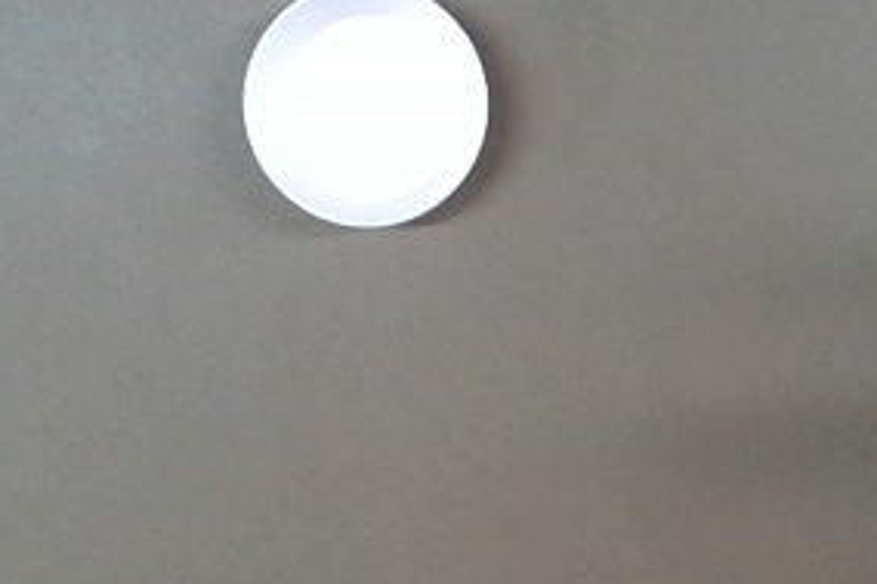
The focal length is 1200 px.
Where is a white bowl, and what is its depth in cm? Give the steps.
Pixel: (365, 78)
Opposite edges: (245, 105), (486, 105)
Size in the image = 486 - 245 = 241 px
True size ≈ 12.1 cm
Distance from the camera = focal length · true size / size in the image = 1200 · 12.1 / 241 = 60.2 cm
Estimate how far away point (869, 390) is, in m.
0.64
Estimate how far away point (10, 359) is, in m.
0.64
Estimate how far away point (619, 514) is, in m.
0.65
